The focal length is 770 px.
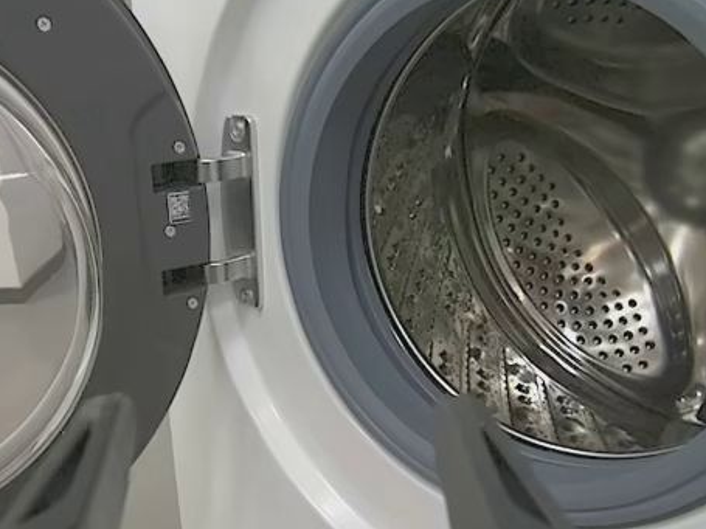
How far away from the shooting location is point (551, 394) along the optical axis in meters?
0.842

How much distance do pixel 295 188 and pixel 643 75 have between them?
15.20 inches

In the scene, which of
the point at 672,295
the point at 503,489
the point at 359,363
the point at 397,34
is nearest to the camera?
the point at 503,489

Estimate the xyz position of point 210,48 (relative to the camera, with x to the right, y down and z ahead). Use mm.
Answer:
(-102, -150, 544)

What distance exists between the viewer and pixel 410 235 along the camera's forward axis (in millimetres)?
829

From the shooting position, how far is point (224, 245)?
1.890 feet

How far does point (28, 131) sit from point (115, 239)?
0.304 feet

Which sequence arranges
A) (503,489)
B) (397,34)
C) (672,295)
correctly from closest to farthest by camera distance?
(503,489), (397,34), (672,295)

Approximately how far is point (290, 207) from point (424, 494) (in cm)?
22.6

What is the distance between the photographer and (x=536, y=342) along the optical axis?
0.879m

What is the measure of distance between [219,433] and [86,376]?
0.548 ft

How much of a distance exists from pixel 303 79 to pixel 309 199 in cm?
7.9

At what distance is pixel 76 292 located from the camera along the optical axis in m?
0.487

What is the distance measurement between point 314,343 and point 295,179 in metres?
0.122

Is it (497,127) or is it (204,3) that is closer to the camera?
(204,3)

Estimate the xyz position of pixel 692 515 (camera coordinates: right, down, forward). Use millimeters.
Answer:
(181, 135, 417)

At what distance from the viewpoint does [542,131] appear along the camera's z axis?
2.738ft

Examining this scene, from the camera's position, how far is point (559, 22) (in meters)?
0.787

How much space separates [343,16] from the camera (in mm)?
490

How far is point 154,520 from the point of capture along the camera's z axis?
3.153 feet

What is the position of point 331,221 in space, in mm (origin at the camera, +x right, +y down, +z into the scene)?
(-19, -31, 575)

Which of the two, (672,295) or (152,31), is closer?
(152,31)
